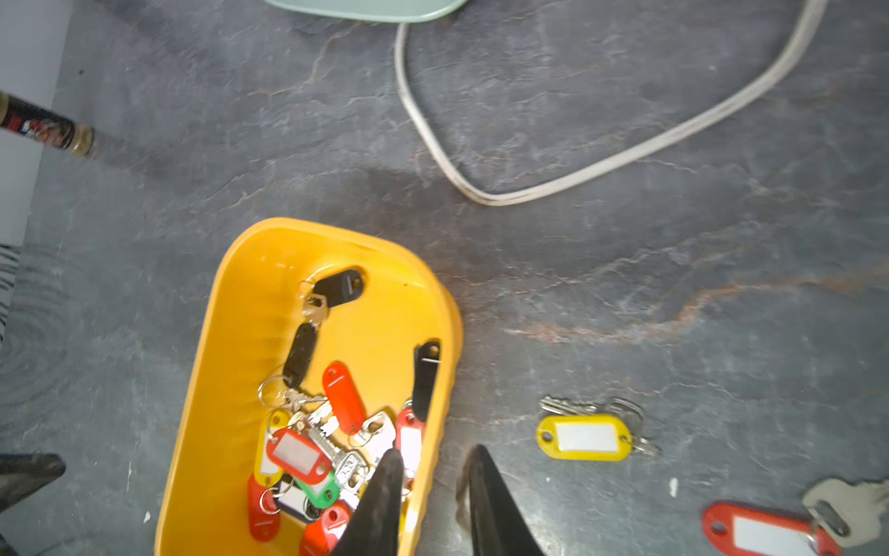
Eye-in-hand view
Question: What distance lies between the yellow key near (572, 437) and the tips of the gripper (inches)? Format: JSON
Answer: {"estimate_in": 4.6}

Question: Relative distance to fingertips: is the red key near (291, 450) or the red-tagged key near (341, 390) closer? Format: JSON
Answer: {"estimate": "red-tagged key"}

